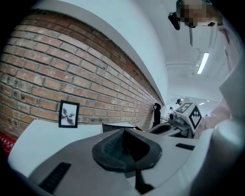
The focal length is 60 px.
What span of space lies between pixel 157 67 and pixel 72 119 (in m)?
1.308

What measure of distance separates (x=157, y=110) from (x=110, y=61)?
1269mm

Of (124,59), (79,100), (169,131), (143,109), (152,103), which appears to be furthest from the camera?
(152,103)

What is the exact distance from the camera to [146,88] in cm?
95.4

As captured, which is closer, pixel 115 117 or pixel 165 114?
pixel 115 117

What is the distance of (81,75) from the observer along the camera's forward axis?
0.297 meters

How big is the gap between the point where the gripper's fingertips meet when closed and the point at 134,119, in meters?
0.748

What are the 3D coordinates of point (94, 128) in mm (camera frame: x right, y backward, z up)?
(-201, -352, -212)

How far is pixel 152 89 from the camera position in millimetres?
1168

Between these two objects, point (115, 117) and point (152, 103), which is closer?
point (115, 117)

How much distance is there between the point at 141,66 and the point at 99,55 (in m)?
0.469

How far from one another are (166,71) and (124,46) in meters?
2.475

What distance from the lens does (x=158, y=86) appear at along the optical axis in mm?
1036

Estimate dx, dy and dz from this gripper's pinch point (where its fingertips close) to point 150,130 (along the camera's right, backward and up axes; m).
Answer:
(0.092, -0.075, -0.064)

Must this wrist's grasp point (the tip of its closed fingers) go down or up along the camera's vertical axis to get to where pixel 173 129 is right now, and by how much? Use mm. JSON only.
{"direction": "down", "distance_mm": 36}

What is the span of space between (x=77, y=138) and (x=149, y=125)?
1649 millimetres

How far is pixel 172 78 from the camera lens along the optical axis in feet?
9.163

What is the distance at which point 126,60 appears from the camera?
0.544 m

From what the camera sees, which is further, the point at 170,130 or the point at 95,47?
the point at 95,47

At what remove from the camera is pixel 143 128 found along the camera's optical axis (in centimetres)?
111.5

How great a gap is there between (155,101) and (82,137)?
1.734 meters

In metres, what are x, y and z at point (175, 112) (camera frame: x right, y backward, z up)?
(0.178, -0.153, -0.048)

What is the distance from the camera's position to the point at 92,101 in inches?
14.65

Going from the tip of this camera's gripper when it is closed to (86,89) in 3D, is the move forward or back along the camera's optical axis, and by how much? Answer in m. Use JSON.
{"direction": "forward", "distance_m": 0.227}

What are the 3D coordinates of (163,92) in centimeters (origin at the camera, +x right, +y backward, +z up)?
(130.5, -163.3, 21.0)

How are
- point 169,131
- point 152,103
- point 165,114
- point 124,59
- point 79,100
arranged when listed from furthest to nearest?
point 165,114 > point 152,103 > point 124,59 > point 79,100 > point 169,131

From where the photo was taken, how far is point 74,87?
0.280 meters
